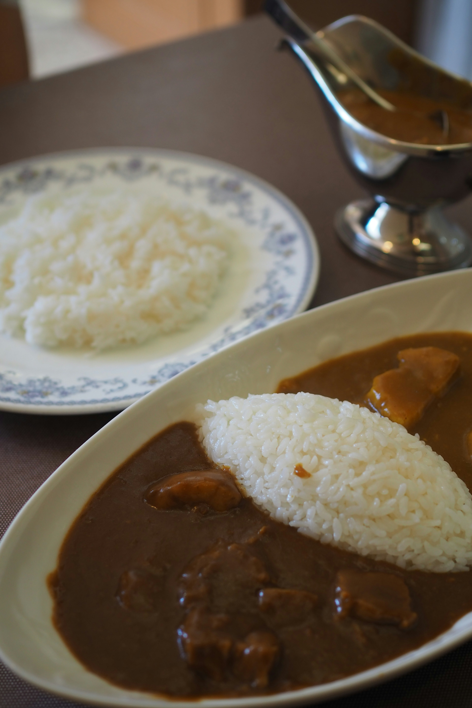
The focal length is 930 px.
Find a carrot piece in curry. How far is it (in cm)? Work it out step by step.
Position in the image: (412, 384)
Endpoints: (378, 411), (451, 352)
Apparent span = sqrt((451 - 378)^2 + (411 - 352)^2) = 94 px
Actual span ≈ 4.4 cm
Depth = focal length * actual span / apparent span = 930 * 4.4 / 94 = 43.5 cm
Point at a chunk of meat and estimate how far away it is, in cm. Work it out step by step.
Position in the image: (195, 490)
Endpoints: (146, 493), (238, 489)
Apparent span = sqrt((238 - 146)^2 + (493 - 489)^2) = 92 px
Actual span ≈ 3.7 cm
Depth = focal length * actual span / apparent span = 930 * 3.7 / 92 = 37.4 cm
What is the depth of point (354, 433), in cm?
39.8
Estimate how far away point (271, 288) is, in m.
0.534
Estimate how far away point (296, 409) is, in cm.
41.2
